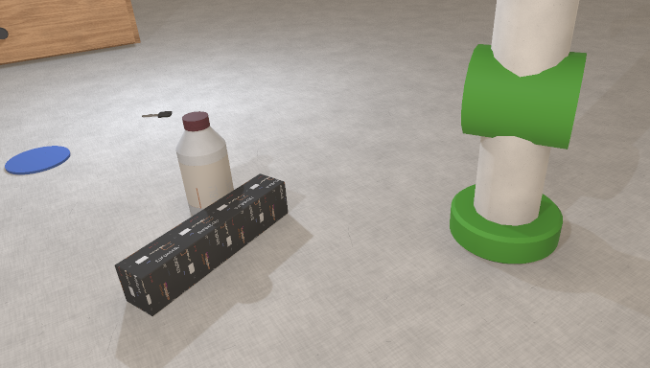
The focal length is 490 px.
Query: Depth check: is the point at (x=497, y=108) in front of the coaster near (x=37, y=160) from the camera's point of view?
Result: yes
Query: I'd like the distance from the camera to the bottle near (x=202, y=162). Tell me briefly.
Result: Its depth is about 58.5cm.
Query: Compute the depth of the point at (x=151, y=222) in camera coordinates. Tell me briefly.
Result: Approximately 62.4cm.
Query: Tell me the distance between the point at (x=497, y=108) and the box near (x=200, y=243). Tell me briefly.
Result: Roughly 32.3cm.
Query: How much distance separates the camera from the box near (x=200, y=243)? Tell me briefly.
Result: Its depth is about 51.1cm.
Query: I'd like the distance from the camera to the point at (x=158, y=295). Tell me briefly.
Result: Roughly 48.3cm from the viewpoint.
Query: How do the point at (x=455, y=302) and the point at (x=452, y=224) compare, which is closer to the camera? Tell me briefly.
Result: The point at (x=455, y=302) is nearer the lens.
